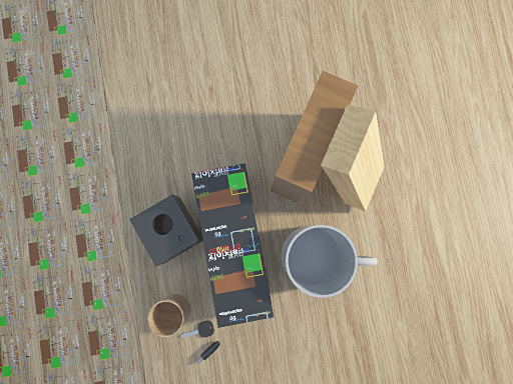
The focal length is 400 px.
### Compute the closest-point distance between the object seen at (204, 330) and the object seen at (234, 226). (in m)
0.019

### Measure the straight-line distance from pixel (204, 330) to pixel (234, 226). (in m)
0.178

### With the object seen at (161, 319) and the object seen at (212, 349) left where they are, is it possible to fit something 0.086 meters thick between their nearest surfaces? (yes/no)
No.

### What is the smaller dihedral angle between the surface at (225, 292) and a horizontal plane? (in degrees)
0

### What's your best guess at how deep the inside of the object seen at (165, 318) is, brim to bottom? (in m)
0.049

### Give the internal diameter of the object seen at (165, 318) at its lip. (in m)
0.045

